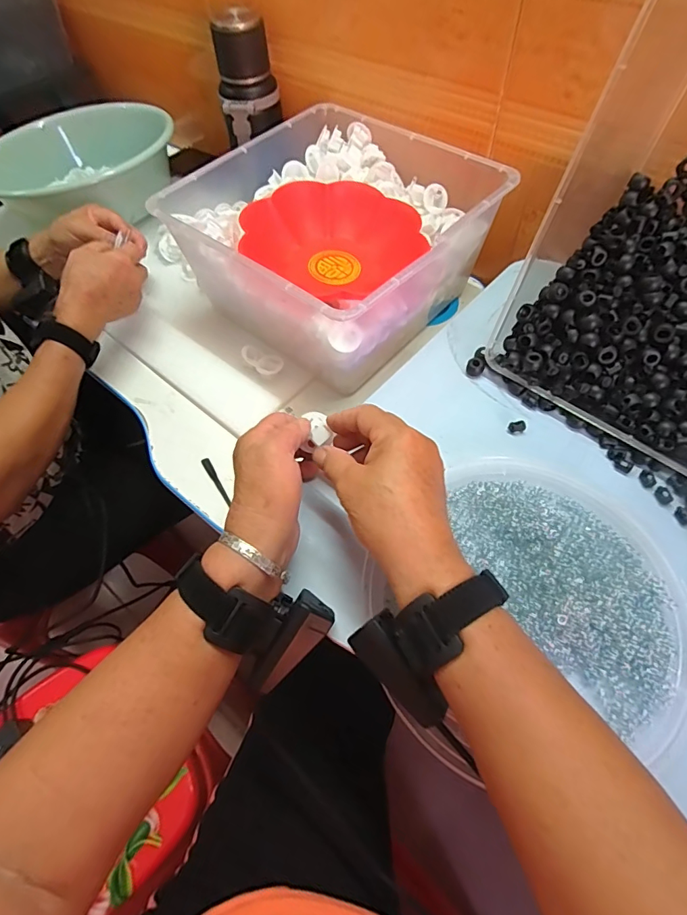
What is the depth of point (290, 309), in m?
0.491
